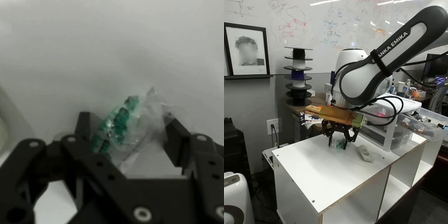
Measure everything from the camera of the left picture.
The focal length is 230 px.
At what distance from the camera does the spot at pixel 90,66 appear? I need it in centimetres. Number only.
14.5
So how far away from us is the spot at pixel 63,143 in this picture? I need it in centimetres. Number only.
11.8
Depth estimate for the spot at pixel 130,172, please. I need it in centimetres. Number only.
18.5
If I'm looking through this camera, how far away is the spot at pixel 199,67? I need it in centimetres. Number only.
15.9
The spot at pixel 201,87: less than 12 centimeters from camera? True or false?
False.
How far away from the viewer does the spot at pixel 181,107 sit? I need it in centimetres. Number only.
16.9
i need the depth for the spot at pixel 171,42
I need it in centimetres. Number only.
14.8
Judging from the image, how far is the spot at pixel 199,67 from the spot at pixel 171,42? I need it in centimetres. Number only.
2.7
